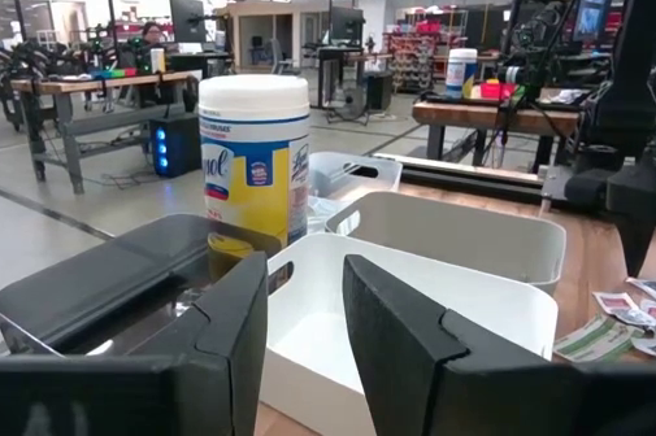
From the wrist cam's point of view, where is the green strip near column 600, row 331 relative to the gripper's aim, horizontally and vertically? Use a full sentence.
Answer:
In the wrist camera view, aligning the jaws with the green strip near column 600, row 331 takes a move of 28.0 cm to the right and 17.5 cm down.
If we only count the gripper's forward direction, how far is the green strip near column 600, row 331 from the fingertips? Use a full sentence.
Answer:
Along where the gripper points, the separation between its tips and the green strip near column 600, row 331 is 21.4 cm.
